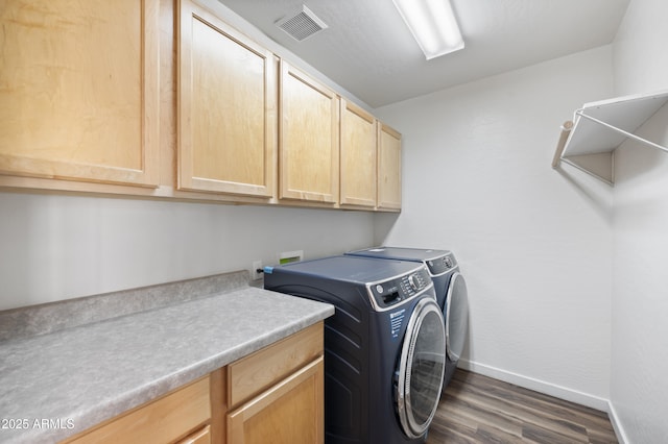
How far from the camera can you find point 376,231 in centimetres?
293

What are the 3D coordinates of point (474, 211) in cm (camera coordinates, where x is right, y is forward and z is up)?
(119, 229, 9)

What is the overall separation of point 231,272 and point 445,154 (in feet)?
6.65

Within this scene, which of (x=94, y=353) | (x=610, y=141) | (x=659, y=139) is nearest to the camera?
(x=94, y=353)

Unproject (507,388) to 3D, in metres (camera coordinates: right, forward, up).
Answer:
(1.33, 2.07, -1.27)

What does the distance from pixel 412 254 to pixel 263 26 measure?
1872 millimetres

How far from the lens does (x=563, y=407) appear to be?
1.86 m

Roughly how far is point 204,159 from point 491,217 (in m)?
2.15

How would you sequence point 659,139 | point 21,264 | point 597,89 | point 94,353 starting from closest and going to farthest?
1. point 94,353
2. point 21,264
3. point 659,139
4. point 597,89

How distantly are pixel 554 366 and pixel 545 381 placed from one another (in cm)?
14

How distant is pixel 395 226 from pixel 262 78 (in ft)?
6.21

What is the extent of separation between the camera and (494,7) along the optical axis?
4.86 ft

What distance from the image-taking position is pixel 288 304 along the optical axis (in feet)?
3.95

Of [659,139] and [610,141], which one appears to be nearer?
[659,139]

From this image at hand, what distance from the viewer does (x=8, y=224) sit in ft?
2.94

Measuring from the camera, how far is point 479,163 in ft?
7.45

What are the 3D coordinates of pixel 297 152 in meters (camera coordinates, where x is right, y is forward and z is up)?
(-0.20, 1.49, 0.38)

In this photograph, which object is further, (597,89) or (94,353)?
(597,89)

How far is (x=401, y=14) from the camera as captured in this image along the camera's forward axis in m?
1.48

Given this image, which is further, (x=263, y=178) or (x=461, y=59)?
(x=461, y=59)

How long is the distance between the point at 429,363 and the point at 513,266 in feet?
3.96

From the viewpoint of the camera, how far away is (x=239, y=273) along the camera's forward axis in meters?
1.56

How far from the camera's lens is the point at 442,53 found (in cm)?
185
